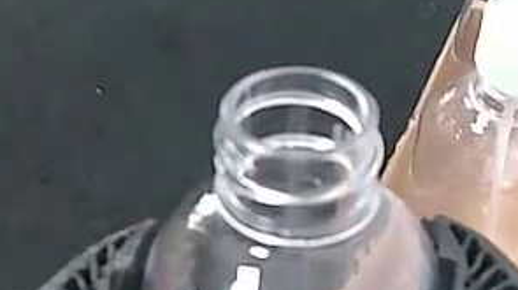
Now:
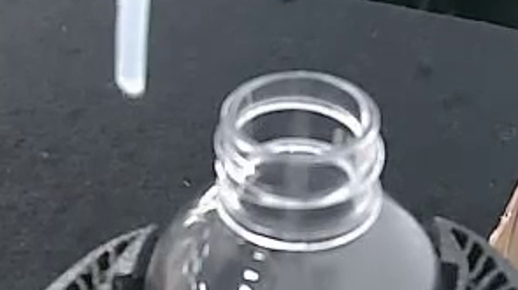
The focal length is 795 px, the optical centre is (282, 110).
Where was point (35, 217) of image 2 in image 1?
out of view
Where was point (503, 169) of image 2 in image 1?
[420, 52]
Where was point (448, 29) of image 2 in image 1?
out of view
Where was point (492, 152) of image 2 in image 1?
[410, 33]
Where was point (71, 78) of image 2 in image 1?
out of view
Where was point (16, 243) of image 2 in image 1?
out of view
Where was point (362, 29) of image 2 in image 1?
out of view
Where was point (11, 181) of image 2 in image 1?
out of view
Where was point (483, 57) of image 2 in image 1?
out of view
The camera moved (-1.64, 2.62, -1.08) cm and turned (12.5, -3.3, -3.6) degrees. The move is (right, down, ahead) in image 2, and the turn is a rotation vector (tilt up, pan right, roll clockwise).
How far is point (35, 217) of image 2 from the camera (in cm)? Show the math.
In image 1: out of view, so can't triangulate
Depth by eye ≈ 29.5 cm
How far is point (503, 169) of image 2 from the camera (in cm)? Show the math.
In image 1: (420, 52)
Lens distortion: small
Corrected for the turn = (420, 52) rotated by (-12.5, 3.3, 3.6) degrees = (467, 237)
Disparity in y = 237 - 169 = 68 px
Pixels from centre = 237 - 110 = 127 px
Depth = (focal length · move down - pixels from centre · move ahead) / disparity = (795 · 2.62 - 127 · (-1.08)) / 68 = (2082.9 - (-137.16)) / 68 = 2220.06 / 68 = 32.6 cm
